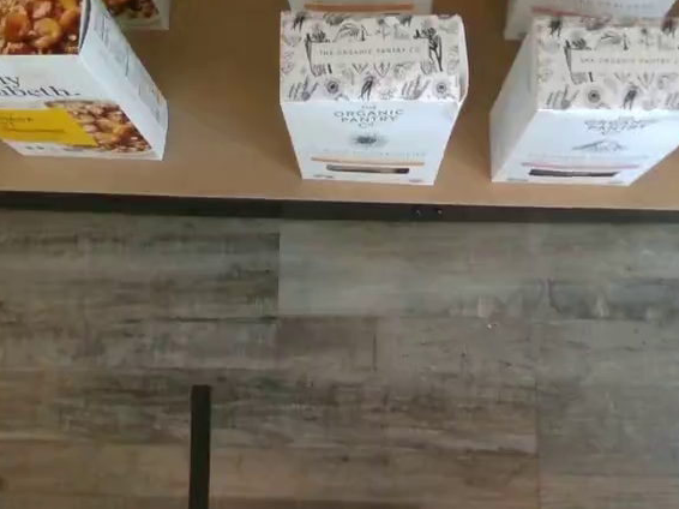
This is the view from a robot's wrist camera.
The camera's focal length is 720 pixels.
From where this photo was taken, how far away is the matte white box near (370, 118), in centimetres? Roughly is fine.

about 51 centimetres

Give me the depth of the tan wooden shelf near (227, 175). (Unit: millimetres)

about 662 millimetres

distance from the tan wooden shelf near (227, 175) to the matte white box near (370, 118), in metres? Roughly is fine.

about 0.20 metres

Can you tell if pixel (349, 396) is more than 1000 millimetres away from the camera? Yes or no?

no

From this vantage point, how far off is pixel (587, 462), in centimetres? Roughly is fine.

about 67 centimetres

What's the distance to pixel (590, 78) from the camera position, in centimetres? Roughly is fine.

about 48 centimetres

